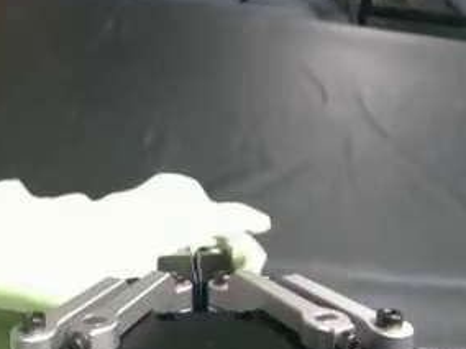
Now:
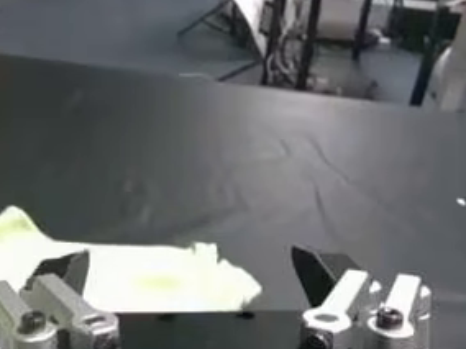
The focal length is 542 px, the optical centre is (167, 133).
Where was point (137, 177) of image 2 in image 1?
[159, 127]
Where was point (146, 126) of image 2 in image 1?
[176, 66]
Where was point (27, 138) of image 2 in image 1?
[51, 79]
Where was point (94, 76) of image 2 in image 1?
[127, 4]
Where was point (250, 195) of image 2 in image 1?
[276, 151]
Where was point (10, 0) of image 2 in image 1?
out of view
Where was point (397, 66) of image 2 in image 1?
out of view
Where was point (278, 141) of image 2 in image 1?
[315, 86]
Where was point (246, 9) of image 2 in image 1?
out of view
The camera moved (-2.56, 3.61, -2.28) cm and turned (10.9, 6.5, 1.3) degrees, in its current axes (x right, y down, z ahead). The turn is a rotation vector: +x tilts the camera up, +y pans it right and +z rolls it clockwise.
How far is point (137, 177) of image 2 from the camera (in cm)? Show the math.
Same point in image 1: (159, 127)
Lens distortion: small
Without the rotation = (159, 127) rotated by (-10.9, -6.5, -1.3) degrees = (97, 233)
Shift in y = 233 - 177 = 56 px
Pixels from centre = 233 - 133 = 100 px
Depth = (focal length · move down - pixels from centre · move ahead) / shift = (542 · 3.61 - 100 · (-2.28)) / 56 = (1956.62 - (-228)) / 56 = 2184.62 / 56 = 39.0 cm
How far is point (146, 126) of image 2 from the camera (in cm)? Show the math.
Same point in image 1: (176, 66)
Lens distortion: small
Without the rotation = (176, 66) rotated by (-10.9, -6.5, -1.3) degrees = (114, 170)
Shift in y = 170 - 126 = 44 px
Pixels from centre = 170 - 133 = 37 px
Depth = (focal length · move down - pixels from centre · move ahead) / shift = (542 · 3.61 - 37 · (-2.28)) / 44 = (1956.62 - (-84.36)) / 44 = 2040.98 / 44 = 46.4 cm
